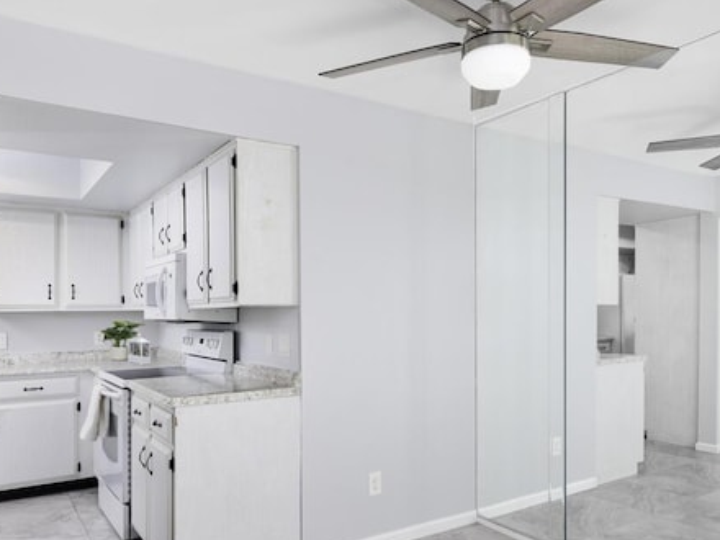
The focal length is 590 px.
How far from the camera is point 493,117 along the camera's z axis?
344 cm

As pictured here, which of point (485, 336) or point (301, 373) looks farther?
point (485, 336)

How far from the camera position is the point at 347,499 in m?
3.02

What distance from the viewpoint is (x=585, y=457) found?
291 cm

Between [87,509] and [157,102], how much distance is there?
2.71 metres

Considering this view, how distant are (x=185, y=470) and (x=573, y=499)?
192 centimetres

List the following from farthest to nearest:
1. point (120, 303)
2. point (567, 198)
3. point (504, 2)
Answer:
1. point (120, 303)
2. point (567, 198)
3. point (504, 2)

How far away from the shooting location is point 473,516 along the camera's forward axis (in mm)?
3434

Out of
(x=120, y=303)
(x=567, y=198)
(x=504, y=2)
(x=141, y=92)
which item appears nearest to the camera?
(x=504, y=2)

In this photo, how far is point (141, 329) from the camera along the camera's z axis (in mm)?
5260

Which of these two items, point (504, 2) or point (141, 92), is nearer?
point (504, 2)

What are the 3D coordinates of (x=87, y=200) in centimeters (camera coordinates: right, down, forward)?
(-199, -50, 451)

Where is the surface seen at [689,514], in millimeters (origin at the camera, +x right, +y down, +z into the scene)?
(1378, 1022, 2355)

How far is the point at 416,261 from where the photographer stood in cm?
333

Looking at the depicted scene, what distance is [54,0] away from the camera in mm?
2269

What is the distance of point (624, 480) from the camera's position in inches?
105

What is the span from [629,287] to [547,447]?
3.37 feet

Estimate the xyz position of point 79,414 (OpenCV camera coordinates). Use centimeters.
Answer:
(-202, 105, 436)

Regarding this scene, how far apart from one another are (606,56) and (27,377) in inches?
161

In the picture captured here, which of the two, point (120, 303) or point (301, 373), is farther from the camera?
point (120, 303)

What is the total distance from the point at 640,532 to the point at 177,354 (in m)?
3.52

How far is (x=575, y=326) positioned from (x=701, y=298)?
0.72 meters

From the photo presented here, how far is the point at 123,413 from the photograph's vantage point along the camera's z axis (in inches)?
132
